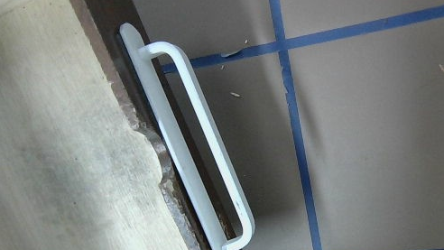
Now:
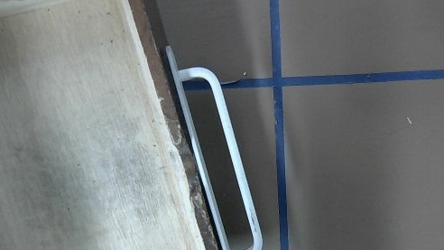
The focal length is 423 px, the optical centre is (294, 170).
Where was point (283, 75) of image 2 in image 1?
[287, 36]
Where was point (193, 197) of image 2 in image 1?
[162, 184]
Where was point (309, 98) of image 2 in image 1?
[320, 59]
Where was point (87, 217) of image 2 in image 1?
[92, 209]
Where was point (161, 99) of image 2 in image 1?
[111, 83]
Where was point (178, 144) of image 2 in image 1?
[137, 129]
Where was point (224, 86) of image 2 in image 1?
[227, 58]
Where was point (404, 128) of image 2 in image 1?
[437, 79]
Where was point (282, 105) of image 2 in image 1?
[291, 70]
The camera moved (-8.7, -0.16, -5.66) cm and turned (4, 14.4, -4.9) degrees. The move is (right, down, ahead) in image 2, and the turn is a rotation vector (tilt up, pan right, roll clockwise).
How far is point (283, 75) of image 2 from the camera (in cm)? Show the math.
Match in image 1: (287, 36)
Lens distortion: small
With the camera's turn undone = (287, 36) rotated by (-4, -14.4, 4.9) degrees = (190, 59)
Shift in x = 190 − 283 = -93 px
Pixels from centre = 190 − 294 = -104 px
Depth = (focal length × move right − pixels from centre × move ahead) ÷ shift = (423 × (-8.7) − (-104) × (-5.66)) ÷ (-93) = (-3680.1 − 588.64) ÷ (-93) = -4268.74 ÷ (-93) = 45.9 cm
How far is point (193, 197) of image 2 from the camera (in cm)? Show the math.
Match in image 1: (162, 184)
Lens distortion: small
With the camera's turn undone = (162, 184) rotated by (-4, -14.4, 4.9) degrees = (29, 200)
Shift in x = 29 − 193 = -164 px
Pixels from centre = 29 − 294 = -265 px
Depth = (focal length × move right − pixels from centre × move ahead) ÷ shift = (423 × (-8.7) − (-265) × (-5.66)) ÷ (-164) = (-3680.1 − 1499.9) ÷ (-164) = -5180 ÷ (-164) = 31.6 cm
